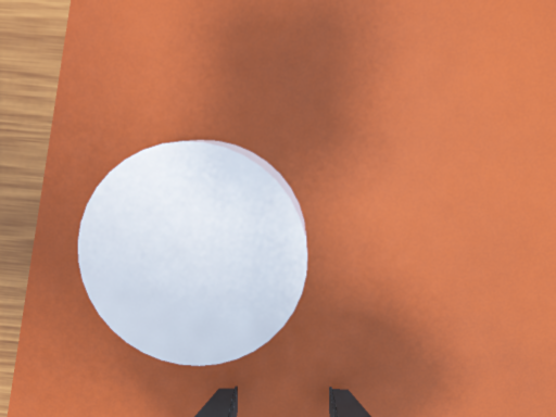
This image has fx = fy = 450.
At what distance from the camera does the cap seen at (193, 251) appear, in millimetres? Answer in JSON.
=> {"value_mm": 107}
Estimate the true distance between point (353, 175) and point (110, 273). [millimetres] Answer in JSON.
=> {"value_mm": 67}
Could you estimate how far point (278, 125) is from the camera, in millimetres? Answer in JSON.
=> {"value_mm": 119}
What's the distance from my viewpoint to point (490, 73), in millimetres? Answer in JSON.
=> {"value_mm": 114}
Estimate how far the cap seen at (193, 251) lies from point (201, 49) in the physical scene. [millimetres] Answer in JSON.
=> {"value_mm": 53}
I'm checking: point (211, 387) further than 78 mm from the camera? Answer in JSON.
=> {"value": true}
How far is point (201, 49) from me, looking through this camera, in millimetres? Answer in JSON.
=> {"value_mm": 117}
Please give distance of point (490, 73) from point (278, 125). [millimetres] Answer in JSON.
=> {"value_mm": 56}
